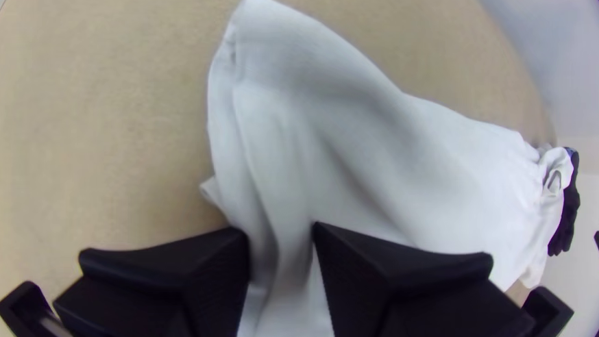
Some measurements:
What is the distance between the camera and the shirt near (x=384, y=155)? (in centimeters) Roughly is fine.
11 cm.
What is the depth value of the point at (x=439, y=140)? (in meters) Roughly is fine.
0.13 m.
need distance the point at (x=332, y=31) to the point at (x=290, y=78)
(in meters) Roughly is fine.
0.04 m.
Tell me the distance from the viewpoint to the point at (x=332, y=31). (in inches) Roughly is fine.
4 in.
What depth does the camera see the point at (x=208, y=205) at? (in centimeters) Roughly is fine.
10 cm.
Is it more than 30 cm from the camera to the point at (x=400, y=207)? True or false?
False.
